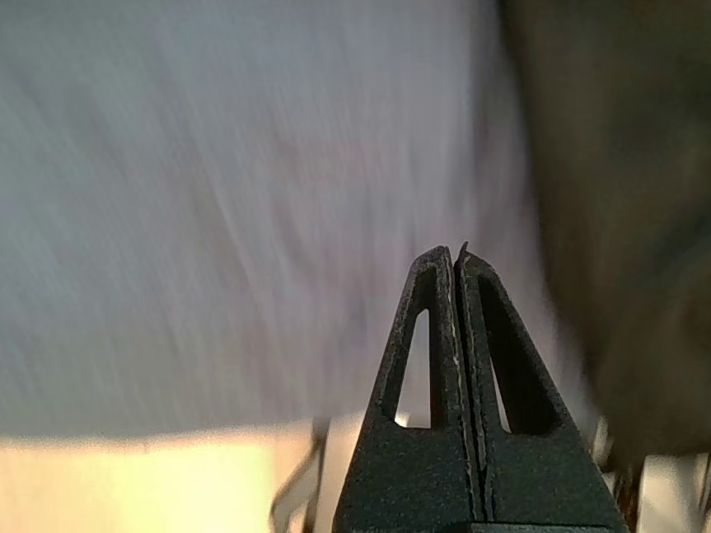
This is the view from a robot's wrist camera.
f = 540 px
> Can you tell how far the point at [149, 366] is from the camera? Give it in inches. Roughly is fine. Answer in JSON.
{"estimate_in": 8}
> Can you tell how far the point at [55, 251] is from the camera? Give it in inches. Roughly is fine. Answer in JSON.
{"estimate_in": 7}
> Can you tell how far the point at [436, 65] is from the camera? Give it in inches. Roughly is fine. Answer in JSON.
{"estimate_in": 7}
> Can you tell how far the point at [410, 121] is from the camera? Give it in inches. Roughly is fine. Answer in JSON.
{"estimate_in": 7}
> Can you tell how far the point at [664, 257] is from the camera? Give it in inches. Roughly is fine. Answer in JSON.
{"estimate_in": 8}
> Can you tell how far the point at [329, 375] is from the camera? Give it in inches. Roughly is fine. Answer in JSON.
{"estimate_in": 8}
